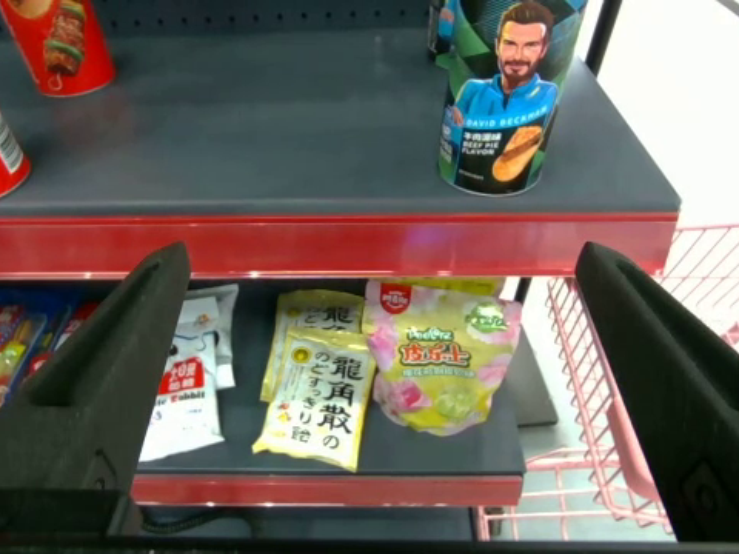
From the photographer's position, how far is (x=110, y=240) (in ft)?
0.997

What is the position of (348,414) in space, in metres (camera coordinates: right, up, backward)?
(-0.029, -0.185, -0.679)

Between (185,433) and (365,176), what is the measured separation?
1.595ft

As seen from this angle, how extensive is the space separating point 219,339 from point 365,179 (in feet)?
1.562

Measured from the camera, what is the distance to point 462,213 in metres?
0.311

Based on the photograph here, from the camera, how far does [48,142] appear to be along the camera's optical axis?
0.364m

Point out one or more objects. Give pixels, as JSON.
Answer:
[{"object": "pink wire cart", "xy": [715, 308]}]

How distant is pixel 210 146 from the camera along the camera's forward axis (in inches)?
14.03

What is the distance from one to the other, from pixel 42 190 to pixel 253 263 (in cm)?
15.0

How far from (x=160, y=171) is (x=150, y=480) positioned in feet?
1.545

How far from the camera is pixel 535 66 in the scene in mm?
259

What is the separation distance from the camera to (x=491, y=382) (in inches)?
25.10

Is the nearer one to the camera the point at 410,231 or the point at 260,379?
the point at 410,231

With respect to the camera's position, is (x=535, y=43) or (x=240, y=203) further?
(x=240, y=203)

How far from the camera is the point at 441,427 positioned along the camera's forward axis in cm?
68.1

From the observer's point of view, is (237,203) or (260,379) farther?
(260,379)

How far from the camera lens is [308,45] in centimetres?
49.6

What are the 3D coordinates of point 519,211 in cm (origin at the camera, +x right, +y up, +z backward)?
(9.1, 4.0, -31.5)
